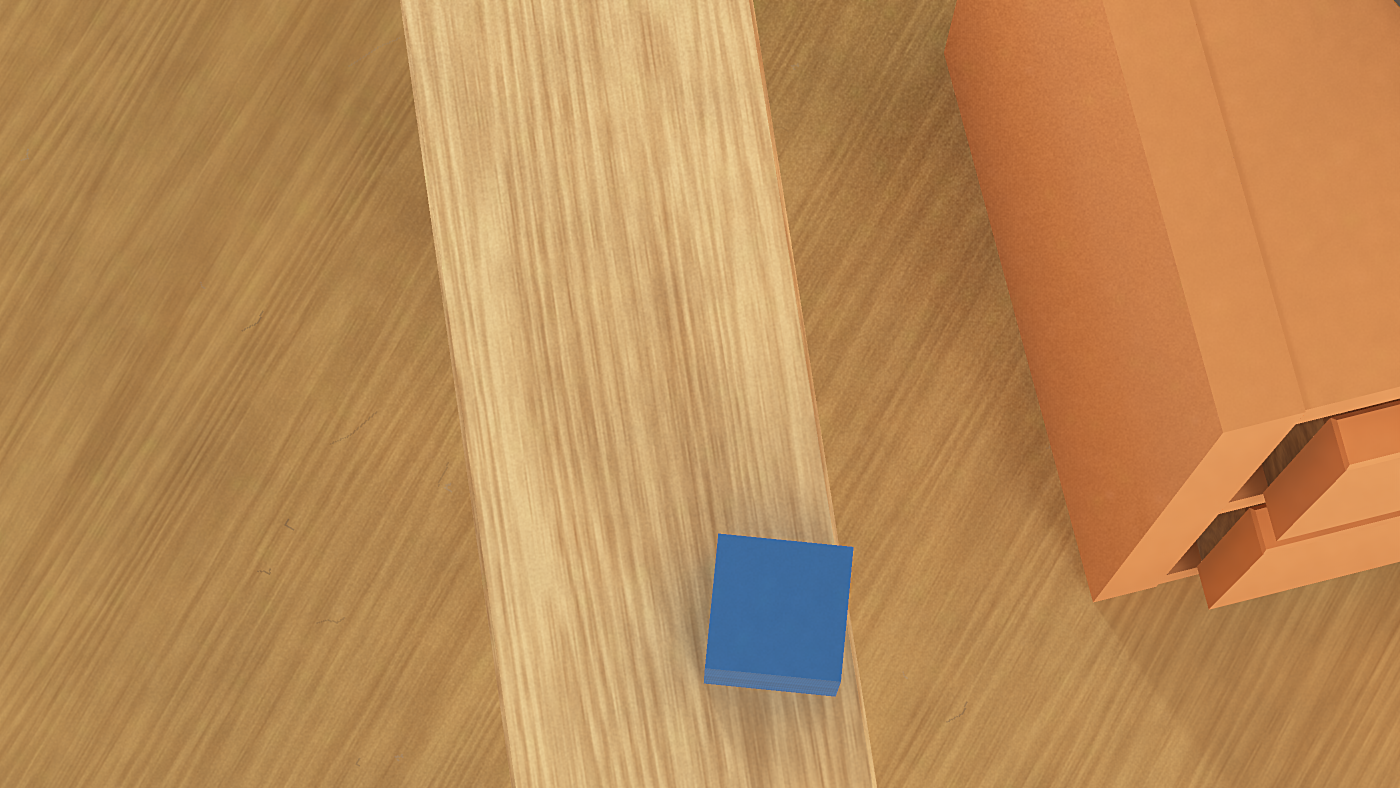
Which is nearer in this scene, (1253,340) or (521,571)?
(1253,340)

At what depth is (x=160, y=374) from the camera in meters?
1.137

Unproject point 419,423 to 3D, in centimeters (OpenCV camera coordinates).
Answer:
(-7.7, 0.8, 113.5)

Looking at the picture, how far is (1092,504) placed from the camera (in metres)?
1.081

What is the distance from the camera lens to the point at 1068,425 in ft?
3.576

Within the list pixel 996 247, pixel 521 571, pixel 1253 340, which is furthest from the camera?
pixel 996 247

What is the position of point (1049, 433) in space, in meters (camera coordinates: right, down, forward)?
(0.096, 0.011, 1.131)

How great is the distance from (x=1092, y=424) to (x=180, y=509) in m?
0.257

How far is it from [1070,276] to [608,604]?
165mm

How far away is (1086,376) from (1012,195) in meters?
0.072

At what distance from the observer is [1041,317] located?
109.0cm

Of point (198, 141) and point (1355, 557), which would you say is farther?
point (198, 141)

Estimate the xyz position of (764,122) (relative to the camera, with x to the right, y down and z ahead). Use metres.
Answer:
(0.015, -0.062, 0.949)

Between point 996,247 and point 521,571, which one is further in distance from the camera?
point 996,247

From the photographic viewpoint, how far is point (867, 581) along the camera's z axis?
1128 mm

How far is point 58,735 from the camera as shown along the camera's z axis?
1.118 m

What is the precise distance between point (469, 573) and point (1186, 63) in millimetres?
323

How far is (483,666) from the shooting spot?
112.3 centimetres

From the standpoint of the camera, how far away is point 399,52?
45.42 inches

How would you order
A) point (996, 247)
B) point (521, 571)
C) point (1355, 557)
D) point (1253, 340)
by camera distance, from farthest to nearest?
point (996, 247), point (1355, 557), point (521, 571), point (1253, 340)

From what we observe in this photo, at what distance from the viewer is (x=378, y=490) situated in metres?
1.131

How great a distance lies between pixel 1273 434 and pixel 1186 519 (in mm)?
112

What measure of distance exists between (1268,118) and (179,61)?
15.18 inches
